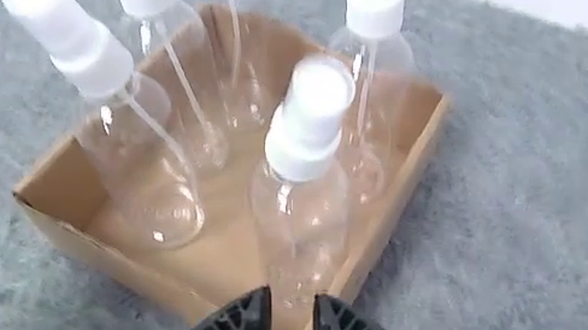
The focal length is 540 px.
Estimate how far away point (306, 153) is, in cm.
17.0
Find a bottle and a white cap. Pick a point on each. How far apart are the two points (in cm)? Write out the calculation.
Bottle: at (168, 196), depth ~ 30.8 cm
White cap: at (304, 135), depth ~ 16.3 cm
Gap in the image plane ~ 8.6 cm
Depth gap = 30.8 - 16.3 = 14.5 cm
Straight-line distance = sqrt(gap in the image plane**2 + depth gap**2) = sqrt(8.6**2 + 14.5**2) = 16.9 cm
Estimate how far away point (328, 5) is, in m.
0.419
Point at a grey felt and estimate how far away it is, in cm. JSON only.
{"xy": [540, 273], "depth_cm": 29.7}
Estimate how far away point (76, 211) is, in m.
0.290
